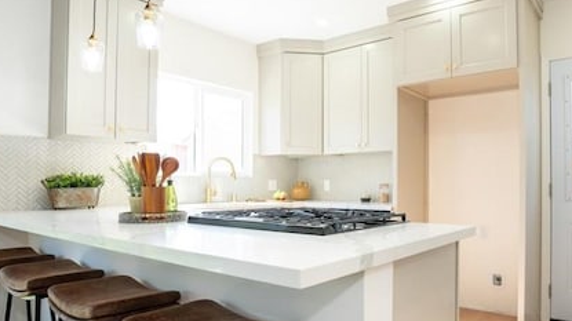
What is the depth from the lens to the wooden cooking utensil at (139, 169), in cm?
183.1
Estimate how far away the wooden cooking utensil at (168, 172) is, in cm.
183.5
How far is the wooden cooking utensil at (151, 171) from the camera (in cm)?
182.6
